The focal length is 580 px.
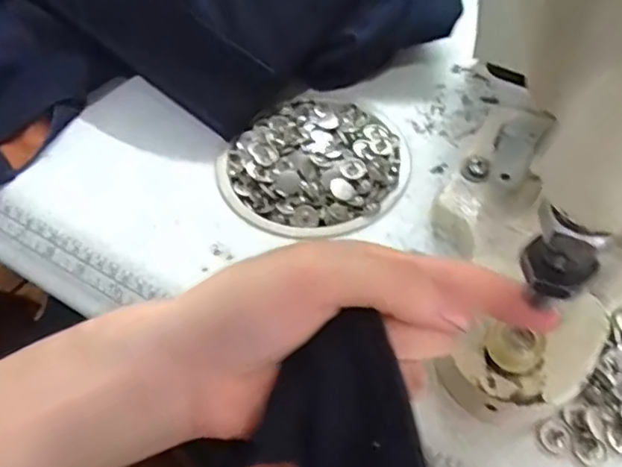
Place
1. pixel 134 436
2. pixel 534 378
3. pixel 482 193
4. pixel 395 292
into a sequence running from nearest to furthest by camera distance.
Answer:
pixel 395 292 < pixel 134 436 < pixel 534 378 < pixel 482 193

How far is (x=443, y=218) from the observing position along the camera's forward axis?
33.8 centimetres

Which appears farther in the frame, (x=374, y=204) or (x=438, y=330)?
(x=374, y=204)

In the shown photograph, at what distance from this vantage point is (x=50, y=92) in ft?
1.279

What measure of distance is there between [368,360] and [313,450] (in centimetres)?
3.6

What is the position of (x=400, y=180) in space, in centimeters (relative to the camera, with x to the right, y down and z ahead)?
(5.5, -3.2, 35.8)

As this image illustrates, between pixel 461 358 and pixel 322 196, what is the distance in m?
0.134

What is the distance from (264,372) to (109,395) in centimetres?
5.9

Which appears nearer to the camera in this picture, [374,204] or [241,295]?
[241,295]

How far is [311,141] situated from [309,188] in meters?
0.035

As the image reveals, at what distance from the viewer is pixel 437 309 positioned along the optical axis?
20.4 cm

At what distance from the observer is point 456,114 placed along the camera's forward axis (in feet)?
1.294

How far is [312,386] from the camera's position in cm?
21.0

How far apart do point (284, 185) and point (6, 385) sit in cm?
18.7

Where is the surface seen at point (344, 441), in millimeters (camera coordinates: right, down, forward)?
(11, 71, 199)

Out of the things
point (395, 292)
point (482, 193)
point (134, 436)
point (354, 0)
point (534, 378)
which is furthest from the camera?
point (354, 0)

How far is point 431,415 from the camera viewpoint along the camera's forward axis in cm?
27.5

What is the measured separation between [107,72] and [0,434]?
0.265 meters

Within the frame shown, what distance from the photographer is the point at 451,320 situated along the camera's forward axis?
0.205 m

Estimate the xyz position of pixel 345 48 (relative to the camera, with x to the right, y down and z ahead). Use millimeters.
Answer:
(23, -122, 386)

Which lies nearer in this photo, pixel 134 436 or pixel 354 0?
pixel 134 436

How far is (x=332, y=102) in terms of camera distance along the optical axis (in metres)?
0.398

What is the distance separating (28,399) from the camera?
22.1 cm
